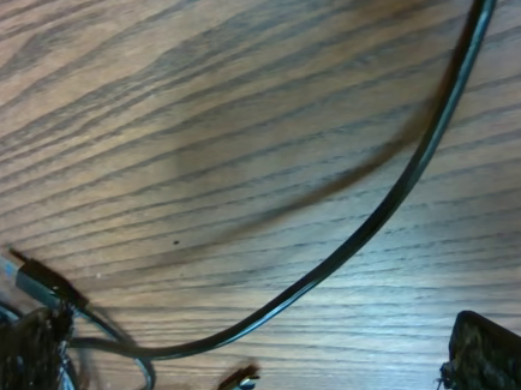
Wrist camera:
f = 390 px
- what's the forward distance to the small connector located at column 39, row 280 from the fingertips along the gripper's pointing direction
Options: 16.0cm | 8.1cm | 2.1cm | 4.1cm
- 8.1cm
- Need the left-right offset of the small connector located at column 39, row 280 wrt the fingertips.
Options: 11.1cm left | 11.1cm right
- 11.1cm left
